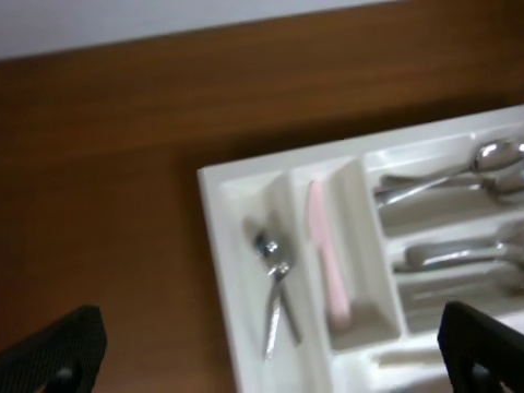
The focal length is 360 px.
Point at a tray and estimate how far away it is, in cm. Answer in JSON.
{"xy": [255, 187], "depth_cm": 41.9}
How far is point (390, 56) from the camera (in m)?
0.471
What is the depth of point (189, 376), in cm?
40.4
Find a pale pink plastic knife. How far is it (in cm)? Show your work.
Position in the image: (335, 293)
Edges: (310, 183), (343, 329)
Apparent span = √((343 − 310)² + (329 − 183)²) = 150 px
True span ≈ 17.5 cm
Depth = focal length × true span / apparent span = 360 × 17.5 / 150 = 42.0 cm
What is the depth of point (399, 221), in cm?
42.6
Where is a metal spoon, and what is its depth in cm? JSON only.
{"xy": [500, 153], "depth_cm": 42.5}
